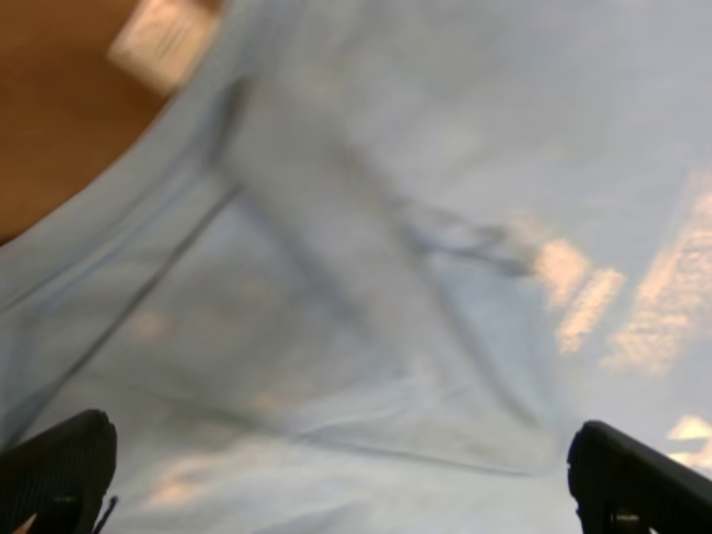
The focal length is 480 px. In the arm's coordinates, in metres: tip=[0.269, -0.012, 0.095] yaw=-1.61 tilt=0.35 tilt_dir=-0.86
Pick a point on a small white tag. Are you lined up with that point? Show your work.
Small white tag: at (157, 49)
Going straight down, the gripper lands at: (275, 294)
Error right in the image ≈ -0.040 m
Error up in the image ≈ 0.092 m
Image right, in the arm's axes = (cos(yaw), sin(yaw)) = (cos(-1.61), sin(-1.61)) = (-0.039, -0.999)
Image up, in the arm's axes = (-sin(yaw), cos(yaw)) = (0.999, -0.039)
Move = error right * image right + error up * image up = -0.040 * (-0.039, -0.999) + 0.092 * (0.999, -0.039) = (0.093, 0.036) m
New position = tip + move = (0.269, -0.012) + (0.093, 0.036) = (0.362, 0.024) m
Distance to move = sqrt(0.093^2 + 0.036^2) = 0.100 m
Lined up (within 0.02 m)? 0.100 >= 0.02, so no
